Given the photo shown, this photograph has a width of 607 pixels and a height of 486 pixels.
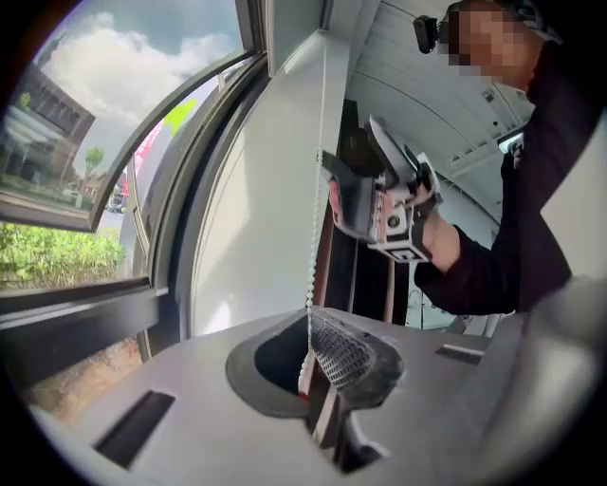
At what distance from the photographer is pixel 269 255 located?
26.9cm

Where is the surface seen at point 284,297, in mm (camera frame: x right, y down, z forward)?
(-40, 108, 266)

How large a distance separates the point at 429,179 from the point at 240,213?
0.312 meters

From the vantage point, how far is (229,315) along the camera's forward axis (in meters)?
0.253

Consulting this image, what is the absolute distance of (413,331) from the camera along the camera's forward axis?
0.059 m

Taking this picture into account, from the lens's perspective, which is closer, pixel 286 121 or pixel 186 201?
pixel 186 201

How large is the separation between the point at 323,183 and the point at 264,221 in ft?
0.484

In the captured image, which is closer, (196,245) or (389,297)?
(196,245)

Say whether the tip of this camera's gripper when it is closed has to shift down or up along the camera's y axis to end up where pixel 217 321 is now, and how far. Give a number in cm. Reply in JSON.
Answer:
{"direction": "down", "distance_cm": 11.2}

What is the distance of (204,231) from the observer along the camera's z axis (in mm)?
258

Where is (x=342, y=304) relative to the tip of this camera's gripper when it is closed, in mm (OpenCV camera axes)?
(86, 99, 219)

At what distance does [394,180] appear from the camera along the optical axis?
0.132m

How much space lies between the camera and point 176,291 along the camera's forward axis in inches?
8.70

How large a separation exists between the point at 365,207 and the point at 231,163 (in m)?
0.295

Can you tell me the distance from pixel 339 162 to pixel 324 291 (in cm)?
26.4

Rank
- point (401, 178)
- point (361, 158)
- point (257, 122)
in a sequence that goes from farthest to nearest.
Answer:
point (361, 158)
point (257, 122)
point (401, 178)

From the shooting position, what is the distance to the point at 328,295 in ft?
1.055

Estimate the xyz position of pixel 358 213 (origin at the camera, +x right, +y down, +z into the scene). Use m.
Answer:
(0.069, -0.038, 0.175)

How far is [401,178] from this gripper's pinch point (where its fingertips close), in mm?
153

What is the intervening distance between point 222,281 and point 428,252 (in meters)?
0.347

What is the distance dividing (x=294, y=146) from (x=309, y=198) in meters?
0.136

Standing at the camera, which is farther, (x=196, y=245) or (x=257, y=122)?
(x=257, y=122)

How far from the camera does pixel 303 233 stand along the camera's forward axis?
0.911 feet

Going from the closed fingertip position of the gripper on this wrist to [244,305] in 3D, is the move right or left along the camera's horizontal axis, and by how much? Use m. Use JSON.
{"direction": "left", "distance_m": 0.127}

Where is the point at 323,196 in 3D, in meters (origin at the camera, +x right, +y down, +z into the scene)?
(0.040, -0.096, 0.287)

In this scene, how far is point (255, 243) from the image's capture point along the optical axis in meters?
0.269

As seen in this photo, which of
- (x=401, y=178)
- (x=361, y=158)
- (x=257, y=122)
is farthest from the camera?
(x=361, y=158)
